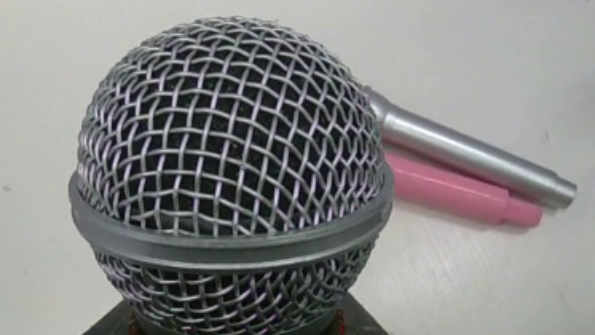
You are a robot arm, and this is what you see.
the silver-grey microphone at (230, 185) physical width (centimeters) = 4.7
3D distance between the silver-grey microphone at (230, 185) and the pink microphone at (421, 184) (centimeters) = 47.2
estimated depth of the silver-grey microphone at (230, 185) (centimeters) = 8.3
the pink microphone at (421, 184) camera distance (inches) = 21.1
